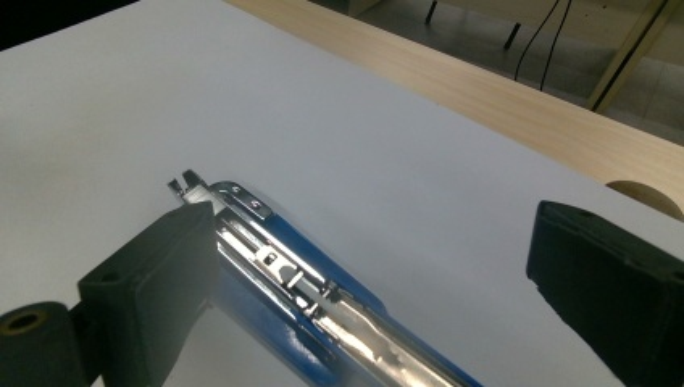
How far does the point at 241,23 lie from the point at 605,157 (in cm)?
36.7

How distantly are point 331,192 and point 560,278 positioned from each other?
158mm

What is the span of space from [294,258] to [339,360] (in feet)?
0.160

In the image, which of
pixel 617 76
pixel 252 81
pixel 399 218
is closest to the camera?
pixel 399 218

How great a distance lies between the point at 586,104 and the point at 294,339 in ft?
4.906

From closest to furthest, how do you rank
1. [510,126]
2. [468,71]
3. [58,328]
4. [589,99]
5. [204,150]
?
1. [58,328]
2. [204,150]
3. [510,126]
4. [468,71]
5. [589,99]

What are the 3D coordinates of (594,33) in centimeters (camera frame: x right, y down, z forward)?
(78.4, -49.6, 107.8)

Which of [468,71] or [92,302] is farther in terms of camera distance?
[468,71]

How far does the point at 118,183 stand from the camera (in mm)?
243

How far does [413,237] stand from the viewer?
204mm

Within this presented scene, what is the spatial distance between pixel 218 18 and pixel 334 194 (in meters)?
0.290

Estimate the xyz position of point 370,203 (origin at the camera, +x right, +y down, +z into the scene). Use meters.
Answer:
(0.018, 0.007, 0.221)

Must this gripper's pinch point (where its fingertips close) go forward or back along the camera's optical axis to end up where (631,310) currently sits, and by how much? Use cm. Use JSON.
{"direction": "back", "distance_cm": 4.6}

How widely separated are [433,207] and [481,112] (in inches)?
5.31

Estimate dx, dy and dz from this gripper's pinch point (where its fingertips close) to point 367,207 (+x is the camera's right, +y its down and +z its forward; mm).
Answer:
(7, 2, 108)

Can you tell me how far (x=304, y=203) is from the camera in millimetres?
224

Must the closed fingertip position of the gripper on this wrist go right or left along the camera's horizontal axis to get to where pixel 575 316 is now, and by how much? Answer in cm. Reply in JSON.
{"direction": "right", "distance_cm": 4.5}

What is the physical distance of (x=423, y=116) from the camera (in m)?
0.270

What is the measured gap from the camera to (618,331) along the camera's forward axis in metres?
0.070

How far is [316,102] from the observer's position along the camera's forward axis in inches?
11.33

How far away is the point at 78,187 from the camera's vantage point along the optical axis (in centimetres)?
24.2

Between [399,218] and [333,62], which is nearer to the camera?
[399,218]

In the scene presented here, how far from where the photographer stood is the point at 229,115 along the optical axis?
284 mm

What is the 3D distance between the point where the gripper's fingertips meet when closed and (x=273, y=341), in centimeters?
9.0

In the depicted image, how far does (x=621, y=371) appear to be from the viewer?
0.069 meters

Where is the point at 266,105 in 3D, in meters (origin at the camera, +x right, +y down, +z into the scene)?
(-0.061, -0.072, 0.289)
